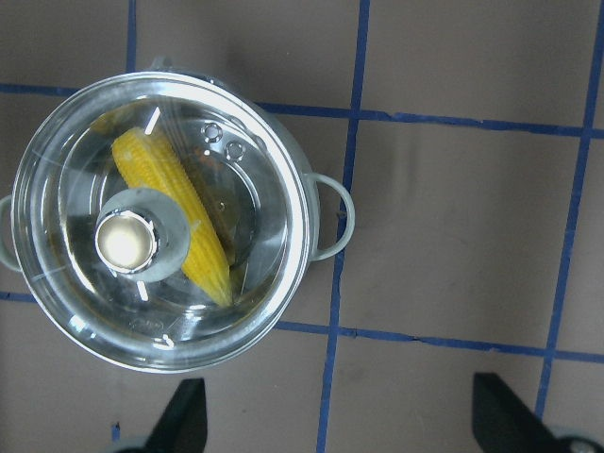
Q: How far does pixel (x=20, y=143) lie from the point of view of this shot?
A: Approx. 488 mm.
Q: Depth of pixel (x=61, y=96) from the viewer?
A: Approx. 478 mm.
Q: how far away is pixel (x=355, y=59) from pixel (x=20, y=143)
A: Approx. 380 mm.
